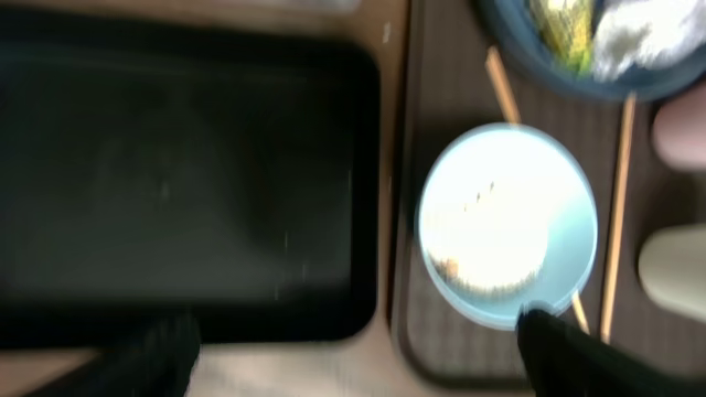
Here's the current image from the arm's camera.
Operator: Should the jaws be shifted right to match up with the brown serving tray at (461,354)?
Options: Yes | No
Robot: Yes
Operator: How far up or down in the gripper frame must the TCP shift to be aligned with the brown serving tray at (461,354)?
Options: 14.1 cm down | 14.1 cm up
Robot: 14.1 cm down
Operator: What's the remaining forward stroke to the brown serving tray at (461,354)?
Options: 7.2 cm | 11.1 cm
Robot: 11.1 cm
